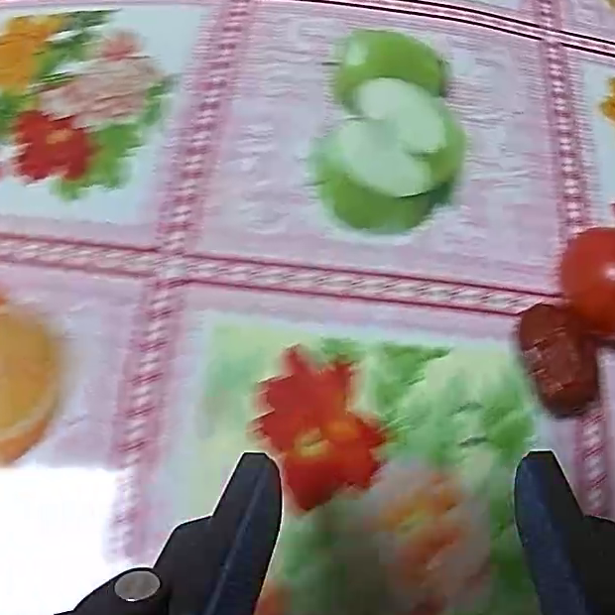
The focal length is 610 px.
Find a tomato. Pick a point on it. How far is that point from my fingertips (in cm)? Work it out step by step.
Where the fingertips would meet: pixel (394, 468), depth ≈ 13.1 cm
Tomato: pixel (611, 270), depth ≈ 15.7 cm
Forward = object depth - fingertip depth = 15.7 - 13.1 = 2.6 cm
Right of the fingertips ≈ 5.8 cm
Down from the fingertips ≈ -4.5 cm
Total distance = √(forward² + right² + down²) = √(2.6² + 5.8² + (-4.5)²) = 7.8 cm
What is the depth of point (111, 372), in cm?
15.0
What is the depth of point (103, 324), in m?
0.155
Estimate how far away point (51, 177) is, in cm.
17.1
